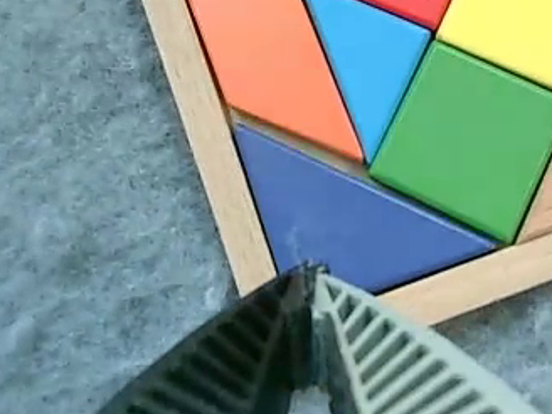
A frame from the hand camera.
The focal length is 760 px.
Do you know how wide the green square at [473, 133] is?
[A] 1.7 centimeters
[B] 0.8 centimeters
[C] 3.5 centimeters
[C]
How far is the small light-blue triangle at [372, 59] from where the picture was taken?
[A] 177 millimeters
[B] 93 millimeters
[A]
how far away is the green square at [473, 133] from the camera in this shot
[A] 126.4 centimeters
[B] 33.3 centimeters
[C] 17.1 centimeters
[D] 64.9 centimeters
[C]
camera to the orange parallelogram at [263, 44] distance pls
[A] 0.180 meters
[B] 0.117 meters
[A]
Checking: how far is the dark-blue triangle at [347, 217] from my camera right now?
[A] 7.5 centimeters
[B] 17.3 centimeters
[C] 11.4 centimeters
[B]
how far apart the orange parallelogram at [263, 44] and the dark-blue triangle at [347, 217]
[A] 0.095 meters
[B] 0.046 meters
[B]
